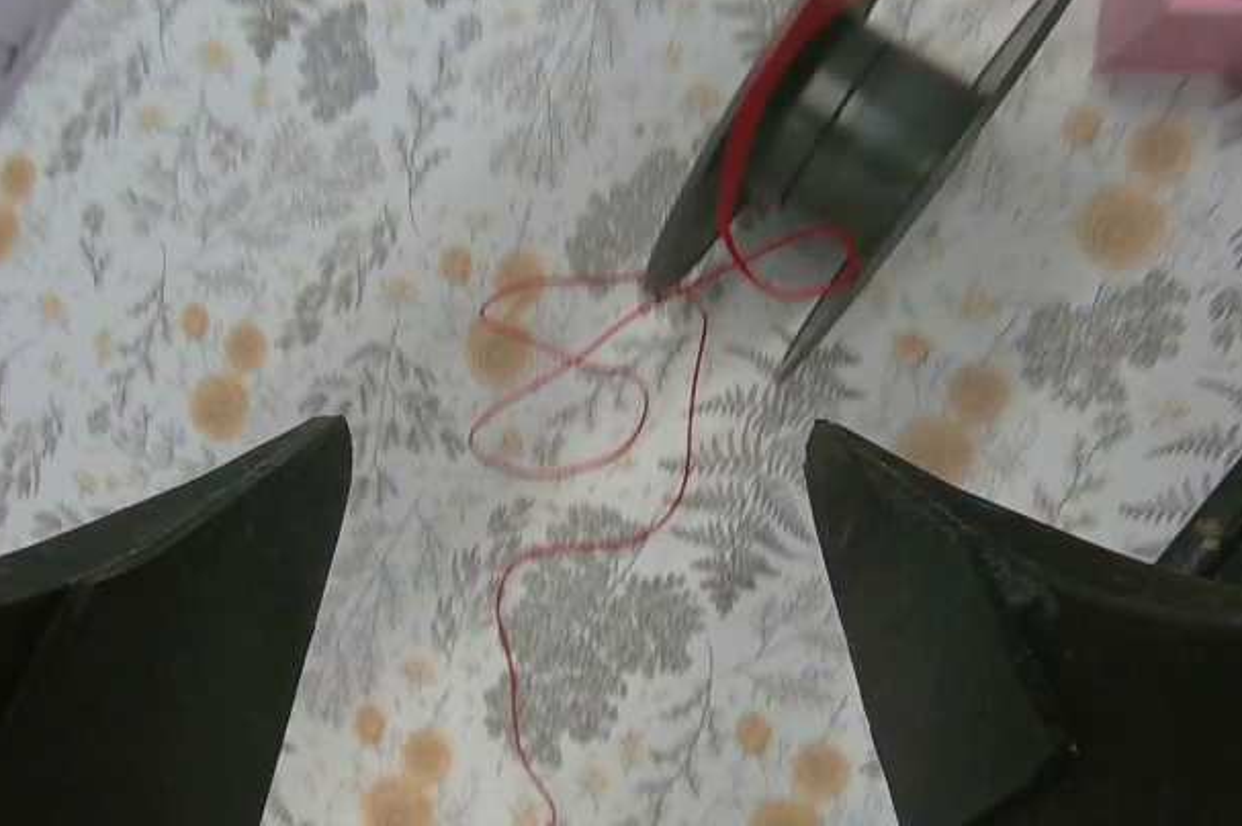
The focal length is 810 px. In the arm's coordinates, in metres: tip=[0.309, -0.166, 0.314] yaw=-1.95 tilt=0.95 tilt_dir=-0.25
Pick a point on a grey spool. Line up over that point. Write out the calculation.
Grey spool: at (868, 129)
Spot straight below the gripper: (678, 409)
Offset right in the picture ~ 0.078 m
Offset up in the picture ~ 0.105 m
Picture right, in the arm's axes = (cos(yaw), sin(yaw)) = (cos(-1.95), sin(-1.95)) = (-0.370, -0.929)
Picture up, in the arm's axes = (-sin(yaw), cos(yaw)) = (0.929, -0.370)
Move = offset right * picture right + offset up * picture up = 0.078 * (-0.370, -0.929) + 0.105 * (0.929, -0.370) = (0.069, -0.111) m
Goal = tip + move = (0.309, -0.166) + (0.069, -0.111) = (0.378, -0.277) m
Length of the move = sqrt(0.069**2 + (-0.111)**2) = 0.131 m
Lined up before the move (within 0.02 m)? 0.131 >= 0.02, so no
